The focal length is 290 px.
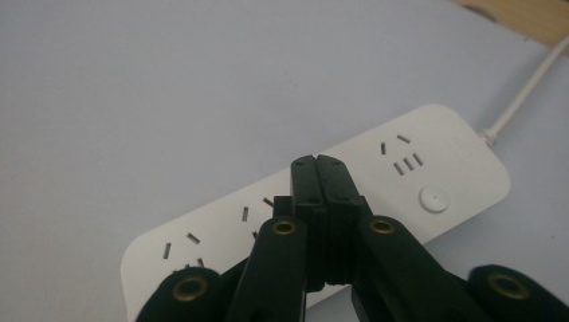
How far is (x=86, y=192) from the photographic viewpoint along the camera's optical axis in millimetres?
193

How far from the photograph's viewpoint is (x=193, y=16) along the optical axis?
26.6 centimetres

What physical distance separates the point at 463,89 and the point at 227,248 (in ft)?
0.679

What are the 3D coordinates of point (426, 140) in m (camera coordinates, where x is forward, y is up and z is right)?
(0.166, 0.012, 0.081)

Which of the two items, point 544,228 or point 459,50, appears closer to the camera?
point 544,228

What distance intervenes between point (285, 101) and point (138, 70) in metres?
0.125

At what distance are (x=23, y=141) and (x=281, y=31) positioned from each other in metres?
0.216

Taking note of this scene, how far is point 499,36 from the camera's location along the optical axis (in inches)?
9.55

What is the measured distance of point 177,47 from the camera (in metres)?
0.249

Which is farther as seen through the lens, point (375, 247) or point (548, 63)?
point (548, 63)

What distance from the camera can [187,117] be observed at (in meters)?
0.217

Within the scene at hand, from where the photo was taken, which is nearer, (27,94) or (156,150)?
(156,150)

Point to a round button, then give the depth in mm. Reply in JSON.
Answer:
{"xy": [432, 199], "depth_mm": 150}

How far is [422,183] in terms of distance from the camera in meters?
0.155

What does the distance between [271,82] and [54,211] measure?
0.174 m

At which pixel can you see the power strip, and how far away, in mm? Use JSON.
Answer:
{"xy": [443, 161], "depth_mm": 160}

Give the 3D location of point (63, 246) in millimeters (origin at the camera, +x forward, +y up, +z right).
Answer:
(178, -53, -136)

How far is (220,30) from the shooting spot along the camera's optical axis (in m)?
0.257

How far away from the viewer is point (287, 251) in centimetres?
6.2
